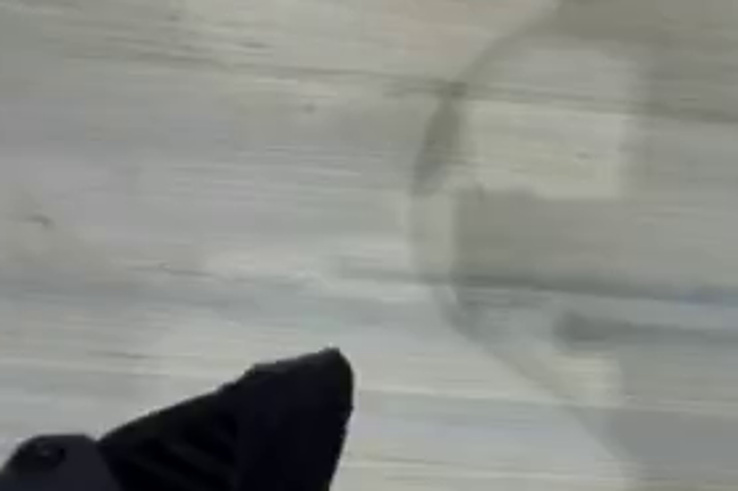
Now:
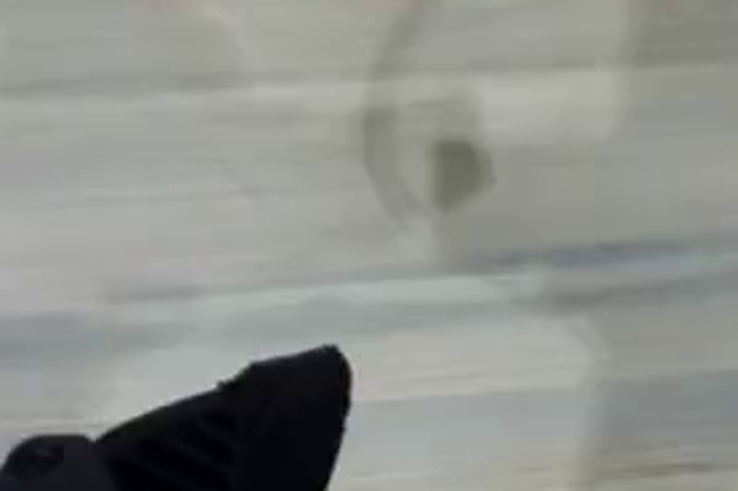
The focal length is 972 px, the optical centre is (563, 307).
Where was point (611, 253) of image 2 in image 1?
out of view
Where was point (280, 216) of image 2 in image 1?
[502, 220]
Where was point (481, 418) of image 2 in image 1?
[642, 434]
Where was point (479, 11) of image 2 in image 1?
[714, 67]
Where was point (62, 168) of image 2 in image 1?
[319, 147]
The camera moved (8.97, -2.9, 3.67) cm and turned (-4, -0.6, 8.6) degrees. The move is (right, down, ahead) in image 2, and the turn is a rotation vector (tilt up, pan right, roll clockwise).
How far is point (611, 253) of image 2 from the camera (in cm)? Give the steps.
Same point in image 1: out of view, so can't triangulate
Estimated depth ≈ 43.7 cm
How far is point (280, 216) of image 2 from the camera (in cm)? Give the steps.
Same point in image 1: (502, 220)
Lens distortion: small
Without the rotation = (502, 220) rotated by (4, 0.6, -8.6) degrees = (494, 161)
Shift in x = 494 − 280 = 214 px
Pixels from centre = 494 − 563 = -69 px
Depth = (focal length × move right − pixels from centre × move ahead) ÷ shift = (972 × 8.97 − (-69) × 3.67) ÷ 214 = (8718.84 − (-253.23)) ÷ 214 = 8972.07 ÷ 214 = 41.9 cm
